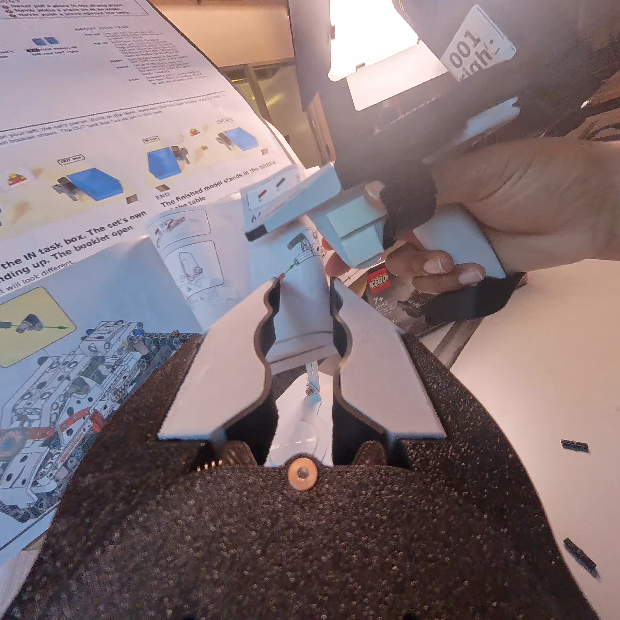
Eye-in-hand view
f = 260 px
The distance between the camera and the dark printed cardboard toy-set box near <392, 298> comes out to 36.6 centimetres.
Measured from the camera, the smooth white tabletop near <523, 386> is 28.6 centimetres away.
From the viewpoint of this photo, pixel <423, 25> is 14.8 centimetres away.
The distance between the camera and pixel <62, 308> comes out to 16.4 centimetres.
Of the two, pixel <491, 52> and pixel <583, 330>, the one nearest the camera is pixel <491, 52>.
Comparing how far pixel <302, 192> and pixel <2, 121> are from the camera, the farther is pixel <2, 121>.
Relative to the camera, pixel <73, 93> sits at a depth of 21.0 centimetres.
